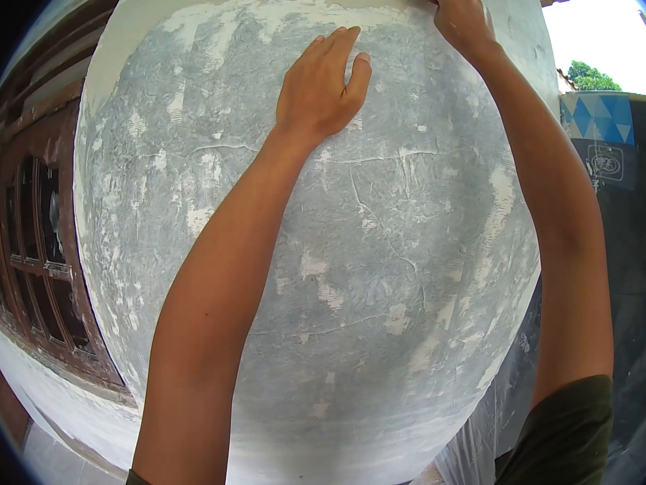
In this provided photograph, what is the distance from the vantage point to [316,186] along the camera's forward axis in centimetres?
28.6

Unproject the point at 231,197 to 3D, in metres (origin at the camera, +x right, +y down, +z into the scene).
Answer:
(-0.078, -0.038, 0.197)

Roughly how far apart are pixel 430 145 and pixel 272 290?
0.28 meters

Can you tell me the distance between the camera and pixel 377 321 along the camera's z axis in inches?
13.79

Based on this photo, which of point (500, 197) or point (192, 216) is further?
point (500, 197)

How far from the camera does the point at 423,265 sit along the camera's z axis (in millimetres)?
334

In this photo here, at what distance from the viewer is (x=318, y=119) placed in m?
0.22

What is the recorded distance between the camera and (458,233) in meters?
0.33

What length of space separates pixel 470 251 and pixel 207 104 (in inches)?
16.64

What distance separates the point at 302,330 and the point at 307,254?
11.4cm

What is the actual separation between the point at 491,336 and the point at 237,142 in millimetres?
567

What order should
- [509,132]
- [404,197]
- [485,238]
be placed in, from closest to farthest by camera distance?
[509,132], [404,197], [485,238]

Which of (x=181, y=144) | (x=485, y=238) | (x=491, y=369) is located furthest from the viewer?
(x=491, y=369)

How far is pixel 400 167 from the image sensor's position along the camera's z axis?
0.29 meters

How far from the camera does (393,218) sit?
1.013ft

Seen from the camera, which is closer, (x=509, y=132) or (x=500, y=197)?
(x=509, y=132)

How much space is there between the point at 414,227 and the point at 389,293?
10.0 centimetres

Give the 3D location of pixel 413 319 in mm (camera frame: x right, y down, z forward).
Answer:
(142, 121, 360)

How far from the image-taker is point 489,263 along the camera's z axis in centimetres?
35.2

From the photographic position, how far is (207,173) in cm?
26.2

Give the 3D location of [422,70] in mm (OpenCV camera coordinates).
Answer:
(128, -233, 254)

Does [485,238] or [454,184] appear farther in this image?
[485,238]

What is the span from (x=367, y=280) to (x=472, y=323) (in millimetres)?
246
